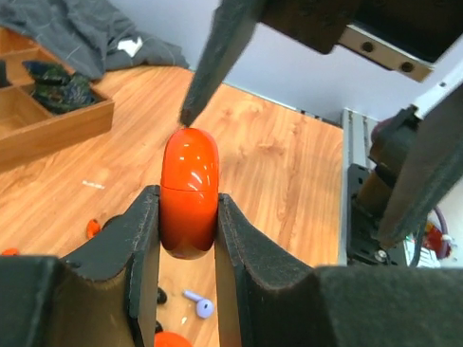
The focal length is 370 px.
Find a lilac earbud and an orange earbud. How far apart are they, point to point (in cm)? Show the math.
Lilac earbud: at (204, 304), depth ~ 33.6 cm
Orange earbud: at (191, 172), depth ~ 12.1 cm
Difference across the image ~ 13.3 cm
Depth difference = 33.6 - 12.1 = 21.5 cm
Distance = sqrt(difference across the image**2 + depth difference**2) = sqrt(13.3**2 + 21.5**2) = 25.3 cm
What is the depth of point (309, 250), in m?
0.431
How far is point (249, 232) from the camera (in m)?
0.098
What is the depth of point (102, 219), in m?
0.398
